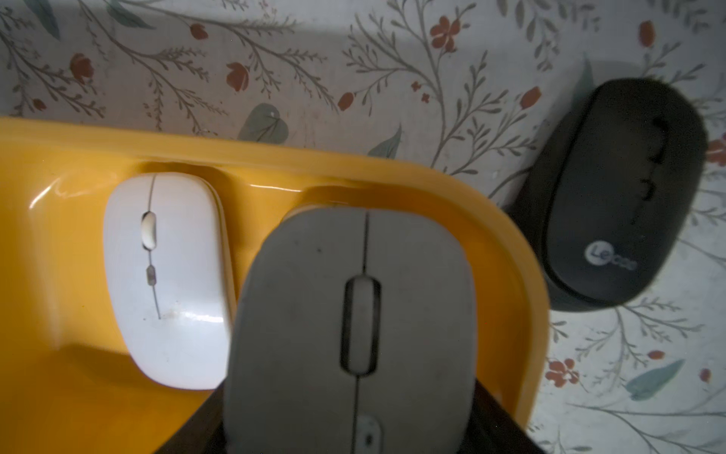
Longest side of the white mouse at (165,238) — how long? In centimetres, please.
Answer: 10.3 centimetres
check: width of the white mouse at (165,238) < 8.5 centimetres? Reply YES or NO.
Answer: YES
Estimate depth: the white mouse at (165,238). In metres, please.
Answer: 0.117 metres
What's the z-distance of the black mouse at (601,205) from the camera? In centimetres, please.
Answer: 10.8 centimetres
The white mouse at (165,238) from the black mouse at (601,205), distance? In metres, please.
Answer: 0.193 metres
